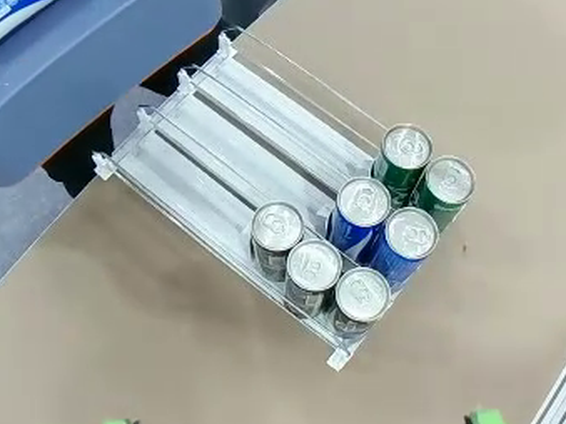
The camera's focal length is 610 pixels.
[INFO] the dispenser seen at (219, 134) distance from lens: 74.1 cm
[INFO] distance from camera to the bin seen at (52, 19): 57.4 cm
[INFO] distance the bin seen at (52, 19) to the dispenser seen at (219, 134): 25.5 cm
[INFO] distance from the point at (508, 152) to the point at (490, 294): 19.6 cm
[INFO] line length the point at (186, 221) to the point at (348, 186): 21.8 cm
[INFO] Euclidean the point at (543, 414)–the point at (276, 383): 40.1 cm
